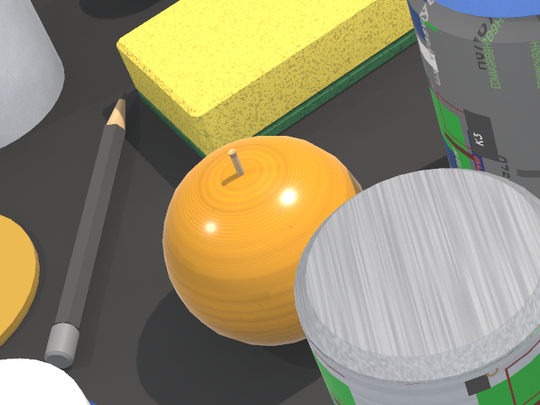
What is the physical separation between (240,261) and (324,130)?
5.03 inches

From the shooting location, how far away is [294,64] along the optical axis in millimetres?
535

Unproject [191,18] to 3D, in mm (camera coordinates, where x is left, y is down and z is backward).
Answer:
(33, -76, -563)

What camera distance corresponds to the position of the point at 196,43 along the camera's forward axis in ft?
1.808

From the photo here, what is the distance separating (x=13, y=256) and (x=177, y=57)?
4.07 inches

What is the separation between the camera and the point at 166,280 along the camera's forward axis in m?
0.513

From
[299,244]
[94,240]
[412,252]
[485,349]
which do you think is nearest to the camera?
[485,349]

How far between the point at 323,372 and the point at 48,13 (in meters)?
0.372

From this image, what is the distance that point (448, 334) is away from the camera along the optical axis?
0.306 m

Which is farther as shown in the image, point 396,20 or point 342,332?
point 396,20

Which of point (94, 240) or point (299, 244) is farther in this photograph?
point (94, 240)

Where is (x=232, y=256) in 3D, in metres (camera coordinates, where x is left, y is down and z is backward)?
(0.012, 0.017, -0.432)

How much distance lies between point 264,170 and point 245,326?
51 mm

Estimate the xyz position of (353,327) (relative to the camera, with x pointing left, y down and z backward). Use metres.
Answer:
(-0.019, 0.029, -0.314)

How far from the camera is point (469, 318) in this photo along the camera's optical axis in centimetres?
30.7

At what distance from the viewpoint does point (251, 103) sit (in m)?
0.533

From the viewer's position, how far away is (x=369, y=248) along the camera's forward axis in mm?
330

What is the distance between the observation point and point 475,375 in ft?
0.996

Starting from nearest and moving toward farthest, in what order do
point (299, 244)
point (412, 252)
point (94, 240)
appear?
point (412, 252), point (299, 244), point (94, 240)

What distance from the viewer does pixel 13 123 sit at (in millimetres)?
590

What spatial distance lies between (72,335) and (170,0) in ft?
0.661

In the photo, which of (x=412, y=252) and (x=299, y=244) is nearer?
(x=412, y=252)

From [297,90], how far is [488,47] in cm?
15.4
